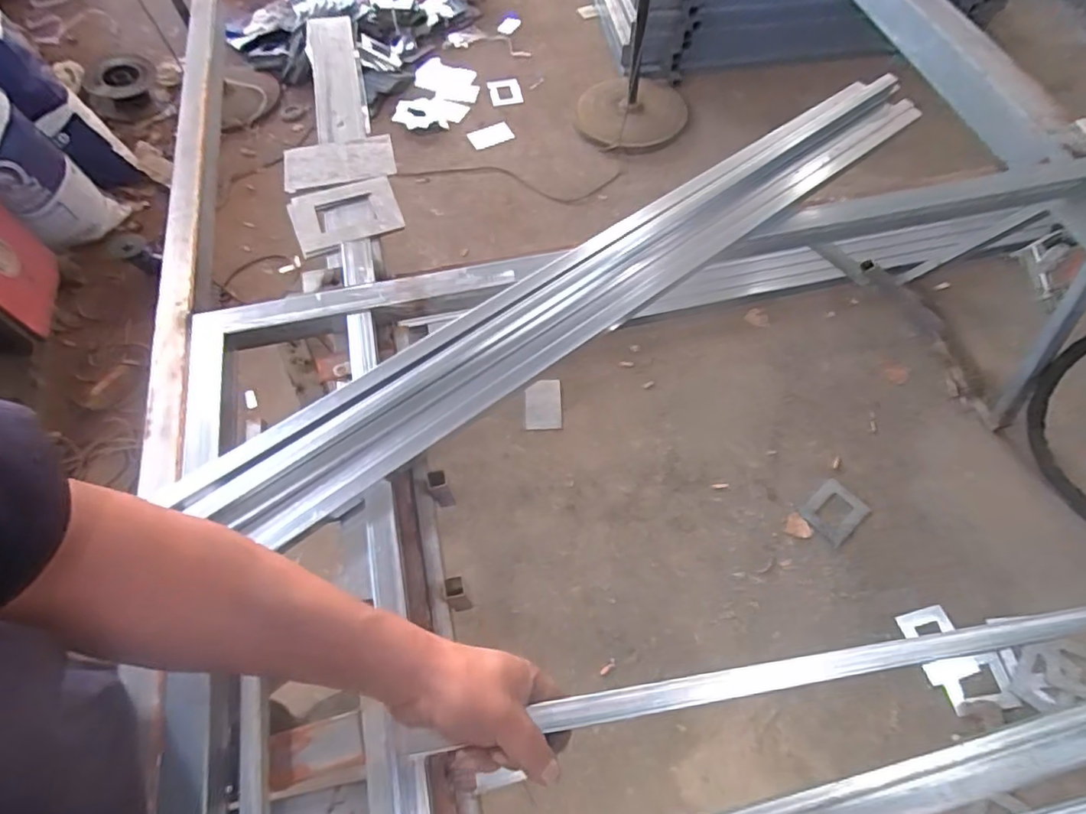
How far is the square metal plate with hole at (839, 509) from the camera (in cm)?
149.1
